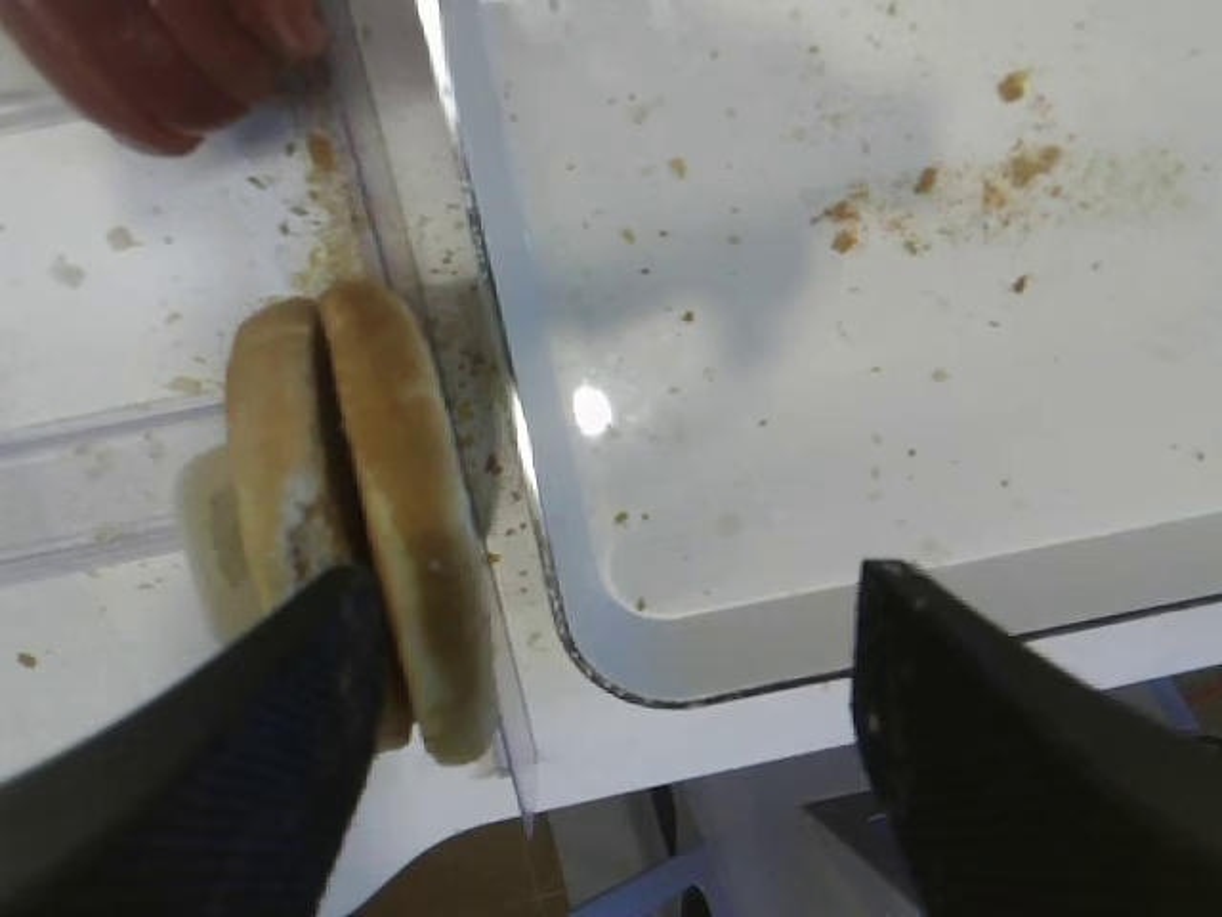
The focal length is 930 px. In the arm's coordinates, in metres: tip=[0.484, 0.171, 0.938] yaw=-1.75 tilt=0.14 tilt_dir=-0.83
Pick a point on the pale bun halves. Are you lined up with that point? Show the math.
Pale bun halves: at (371, 505)
Spot straight below the gripper: (573, 412)
Error right in the image ≈ -0.034 m
Error up in the image ≈ 0.010 m (measured in the arm's xy plane; from this camera angle, the point appears below the landing spot)
Image right, in the arm's axes = (cos(yaw), sin(yaw)) = (cos(-1.75), sin(-1.75)) = (-0.178, -0.984)
Image up, in the arm's axes = (-sin(yaw), cos(yaw)) = (0.984, -0.178)
Move = error right × image right + error up × image up = -0.034 × (-0.178, -0.984) + 0.010 × (0.984, -0.178) = (0.016, 0.032) m
New position = tip + move = (0.484, 0.171) + (0.016, 0.032) = (0.500, 0.203) m
Distance to move = √(0.016² + 0.032²) = 0.036 m
Lined up (within 0.02 m)? 0.036 ≥ 0.02, so no
